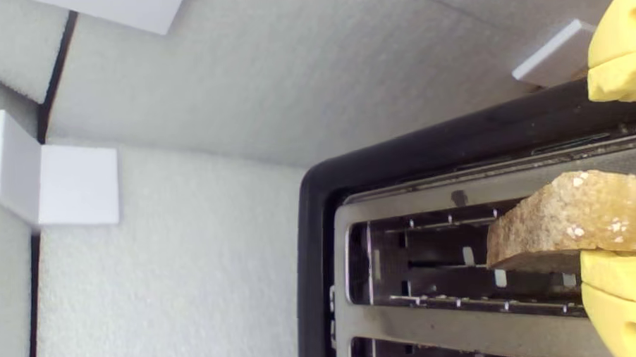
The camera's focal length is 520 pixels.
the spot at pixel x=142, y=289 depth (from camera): 42.6 cm
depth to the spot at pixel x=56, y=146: 45.4 cm
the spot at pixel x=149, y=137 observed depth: 48.7 cm
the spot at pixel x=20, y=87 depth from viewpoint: 41.4 cm
